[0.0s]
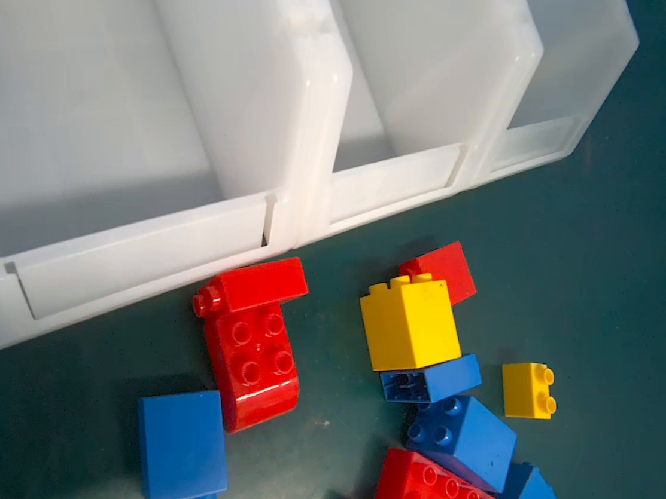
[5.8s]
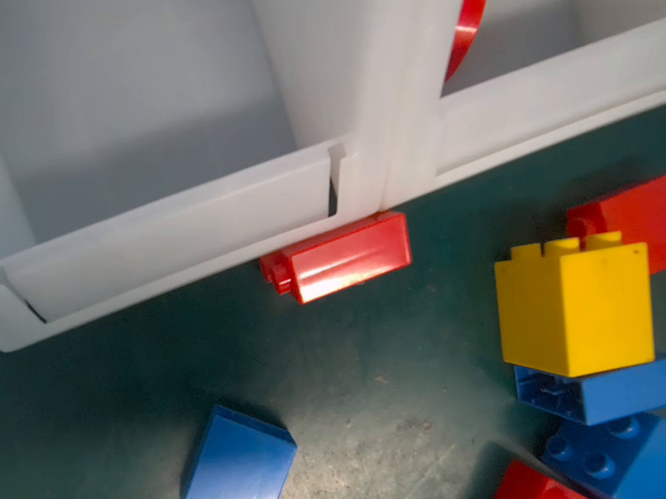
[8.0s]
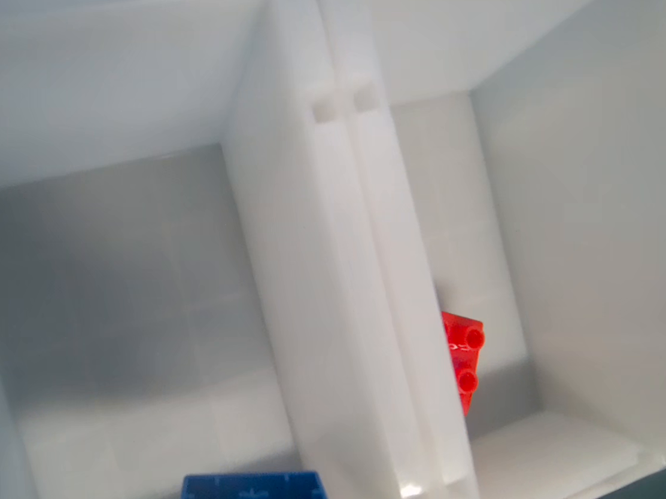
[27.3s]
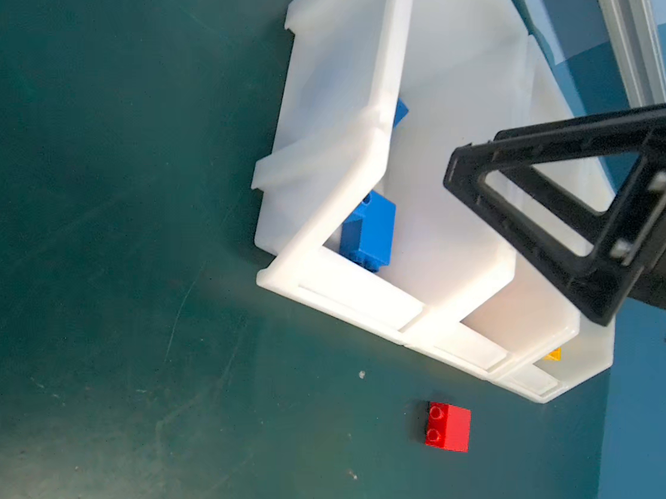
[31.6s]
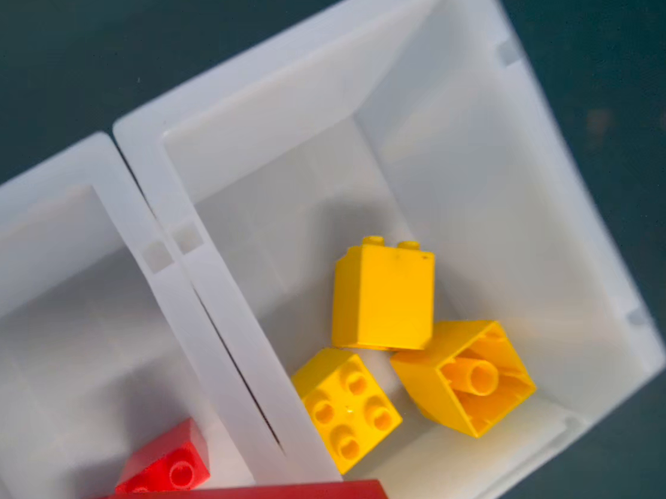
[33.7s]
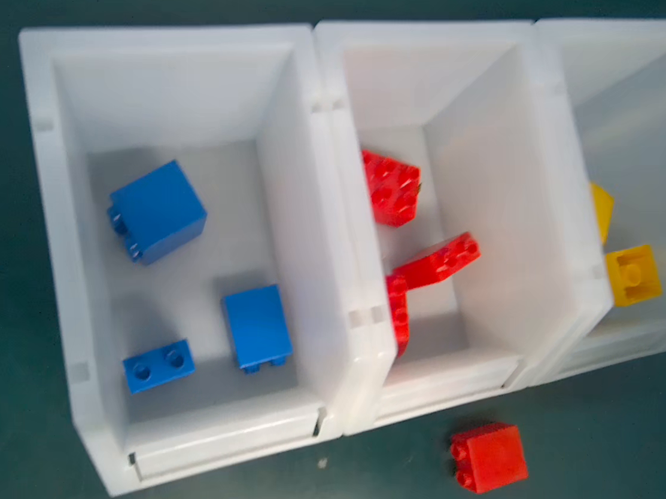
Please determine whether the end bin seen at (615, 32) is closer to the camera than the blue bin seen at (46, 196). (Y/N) N
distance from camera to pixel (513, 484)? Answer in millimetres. 283
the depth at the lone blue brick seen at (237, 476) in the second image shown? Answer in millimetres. 129
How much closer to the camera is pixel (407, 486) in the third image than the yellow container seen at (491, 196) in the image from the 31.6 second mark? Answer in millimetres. 64
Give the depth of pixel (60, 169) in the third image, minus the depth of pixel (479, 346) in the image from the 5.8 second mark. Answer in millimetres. -47
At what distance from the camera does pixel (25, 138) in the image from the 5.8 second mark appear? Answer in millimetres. 126
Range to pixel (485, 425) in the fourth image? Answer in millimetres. 396
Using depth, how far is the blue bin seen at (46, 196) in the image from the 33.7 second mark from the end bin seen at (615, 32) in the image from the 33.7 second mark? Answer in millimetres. 297
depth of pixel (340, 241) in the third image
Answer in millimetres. 94
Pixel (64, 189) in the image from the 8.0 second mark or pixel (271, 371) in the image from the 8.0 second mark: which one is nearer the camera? pixel (64, 189) in the image from the 8.0 second mark
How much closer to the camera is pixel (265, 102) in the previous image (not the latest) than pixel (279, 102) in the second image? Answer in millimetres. 24
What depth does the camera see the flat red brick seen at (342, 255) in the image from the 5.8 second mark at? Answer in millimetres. 127
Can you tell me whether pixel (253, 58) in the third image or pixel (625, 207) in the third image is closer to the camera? pixel (253, 58) in the third image
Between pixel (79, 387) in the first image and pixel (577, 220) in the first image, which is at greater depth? pixel (577, 220) in the first image
